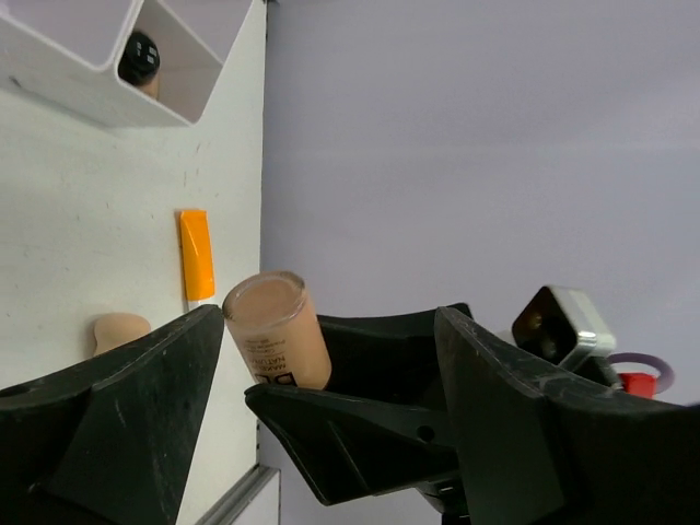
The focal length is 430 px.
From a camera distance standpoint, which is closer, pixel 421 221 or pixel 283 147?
pixel 421 221

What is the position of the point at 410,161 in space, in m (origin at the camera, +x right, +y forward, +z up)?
(0.102, 0.636, 0.156)

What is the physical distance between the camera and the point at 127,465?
8.6 centimetres

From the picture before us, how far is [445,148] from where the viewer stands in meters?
0.625

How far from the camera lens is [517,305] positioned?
60.3cm

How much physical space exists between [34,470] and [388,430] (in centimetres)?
14.5

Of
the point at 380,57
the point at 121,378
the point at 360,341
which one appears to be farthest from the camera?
the point at 380,57

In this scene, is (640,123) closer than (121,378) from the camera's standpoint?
No

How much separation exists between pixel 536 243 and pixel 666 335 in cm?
20.2

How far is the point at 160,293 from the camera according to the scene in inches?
15.65

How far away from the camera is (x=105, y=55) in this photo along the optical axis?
0.764 ft

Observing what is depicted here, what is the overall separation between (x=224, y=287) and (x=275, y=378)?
0.357m

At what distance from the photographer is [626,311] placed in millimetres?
570

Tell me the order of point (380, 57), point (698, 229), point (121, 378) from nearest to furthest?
point (121, 378)
point (698, 229)
point (380, 57)

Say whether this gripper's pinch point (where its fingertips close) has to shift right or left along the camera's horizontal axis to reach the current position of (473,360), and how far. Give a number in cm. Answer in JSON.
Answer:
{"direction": "right", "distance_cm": 3.7}

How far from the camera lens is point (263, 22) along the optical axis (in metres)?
0.606

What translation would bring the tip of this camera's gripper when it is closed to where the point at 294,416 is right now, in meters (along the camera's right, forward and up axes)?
(-0.015, 0.032, -0.047)

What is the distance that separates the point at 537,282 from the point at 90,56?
0.566 metres

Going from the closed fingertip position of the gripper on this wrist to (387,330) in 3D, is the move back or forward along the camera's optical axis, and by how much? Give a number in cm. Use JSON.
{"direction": "forward", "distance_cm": 8.2}

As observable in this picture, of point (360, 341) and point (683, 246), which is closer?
point (360, 341)

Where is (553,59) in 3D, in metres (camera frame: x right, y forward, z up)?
(0.295, 0.590, 0.288)

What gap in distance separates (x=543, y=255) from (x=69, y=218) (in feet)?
1.828

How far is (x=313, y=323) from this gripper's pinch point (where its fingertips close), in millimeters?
36

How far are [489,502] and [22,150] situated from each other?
312mm

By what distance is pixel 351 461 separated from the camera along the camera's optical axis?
0.198 metres

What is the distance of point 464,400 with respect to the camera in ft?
0.372

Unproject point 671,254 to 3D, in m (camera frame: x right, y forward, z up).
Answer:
(0.432, 0.557, 0.016)
